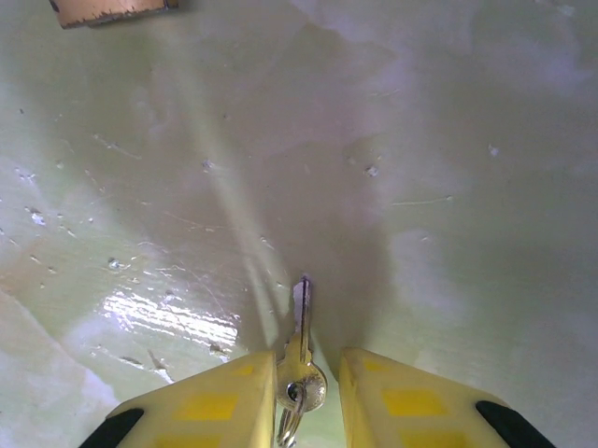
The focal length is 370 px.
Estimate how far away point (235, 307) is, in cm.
9.8
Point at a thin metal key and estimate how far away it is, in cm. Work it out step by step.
Location: (301, 350)
Opposite edges: (301, 419), (305, 276)
Size in the image = sqrt((305 - 301)^2 + (419 - 276)^2) = 143 px
True size ≈ 3.8 cm
Depth = focal length * true size / size in the image = 370 * 3.8 / 143 = 9.8 cm
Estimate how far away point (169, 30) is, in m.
0.096
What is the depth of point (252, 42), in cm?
9.3
